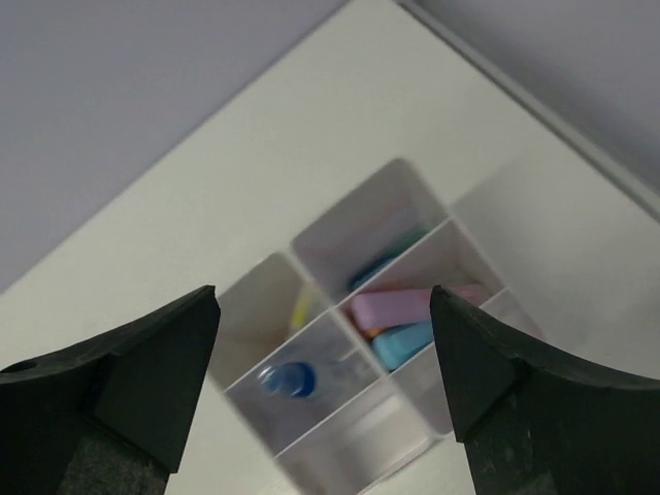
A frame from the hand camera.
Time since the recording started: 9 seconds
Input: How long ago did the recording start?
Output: 9 seconds ago
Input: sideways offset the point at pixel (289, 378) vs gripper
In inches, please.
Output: left: 1 inch
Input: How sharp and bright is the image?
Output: Rather dim and blurry.
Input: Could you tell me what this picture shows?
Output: A pale, divided organizer holding a few small colourful items sits on a white surface, with two dark gripper fingers in the foreground.
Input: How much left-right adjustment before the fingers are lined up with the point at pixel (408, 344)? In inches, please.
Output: right: 2 inches
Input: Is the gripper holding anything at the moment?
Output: No, nothing can be seen held between its open fingers.
